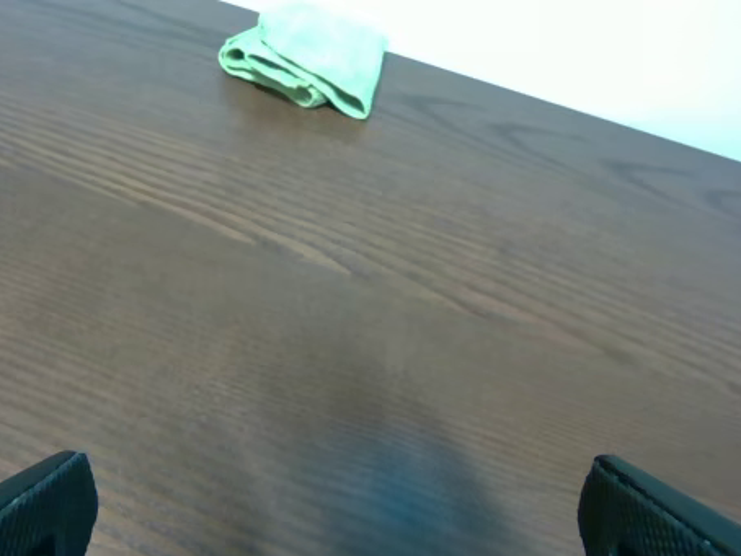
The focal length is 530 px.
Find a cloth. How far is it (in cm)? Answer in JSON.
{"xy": [309, 54], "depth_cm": 43.6}
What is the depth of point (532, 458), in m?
0.259
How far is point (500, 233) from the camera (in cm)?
38.2
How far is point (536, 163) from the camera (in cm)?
46.3
